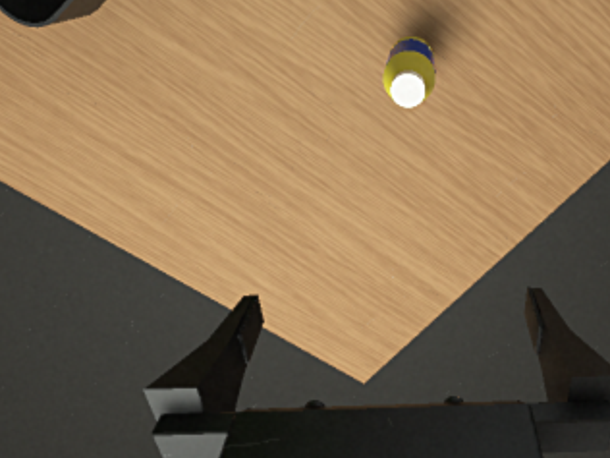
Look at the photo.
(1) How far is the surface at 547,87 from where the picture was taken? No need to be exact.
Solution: It's about 48 centimeters away.
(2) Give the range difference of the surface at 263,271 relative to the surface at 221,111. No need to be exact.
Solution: The surface at 263,271 is 12 centimeters farther back.
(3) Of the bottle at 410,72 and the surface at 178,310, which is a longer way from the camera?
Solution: My answer is the surface at 178,310.
